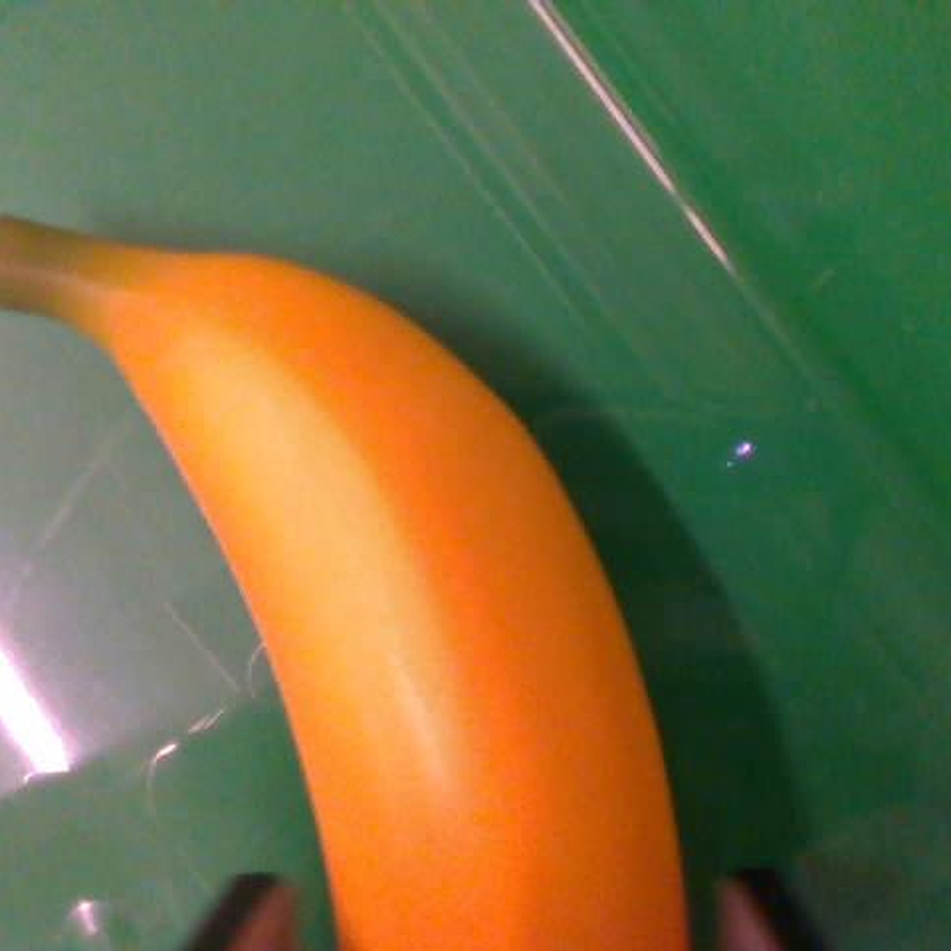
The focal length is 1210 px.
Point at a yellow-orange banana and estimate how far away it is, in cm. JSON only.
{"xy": [407, 593], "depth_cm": 11.3}
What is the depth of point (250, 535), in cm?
12.1
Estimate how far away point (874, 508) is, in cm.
14.7
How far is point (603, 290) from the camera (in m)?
0.148
